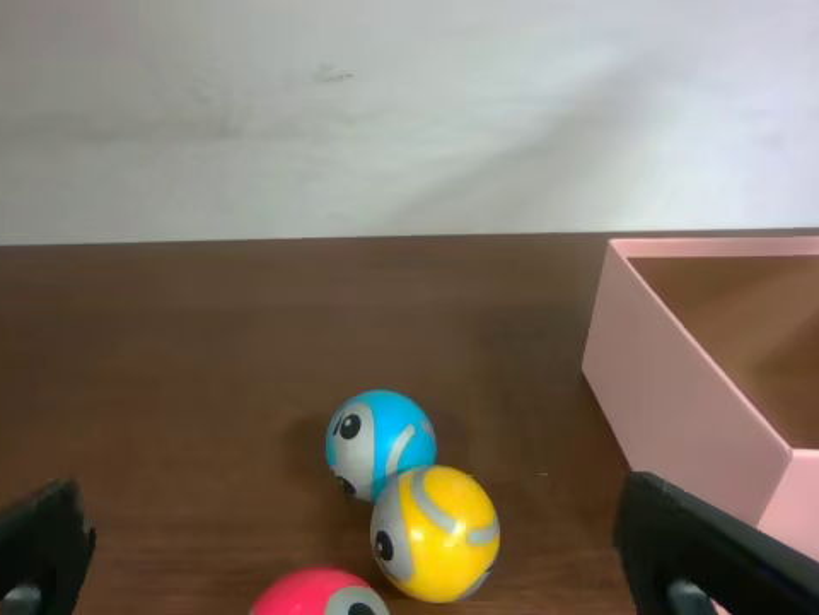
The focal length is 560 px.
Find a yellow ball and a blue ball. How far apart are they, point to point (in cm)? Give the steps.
Yellow ball: pixel (434, 515), depth ≈ 23.2 cm
Blue ball: pixel (381, 438), depth ≈ 27.6 cm
Offset across the image ≈ 3.0 cm
Depth offset = 27.6 - 23.2 = 4.4 cm
Straight-line distance = √(offset across the image² + depth offset²) = √(3.0² + 4.4²) = 5.3 cm
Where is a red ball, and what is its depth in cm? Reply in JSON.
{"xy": [316, 590], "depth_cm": 20.3}
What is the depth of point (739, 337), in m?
0.376
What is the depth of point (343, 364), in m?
0.418
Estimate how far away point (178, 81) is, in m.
0.551
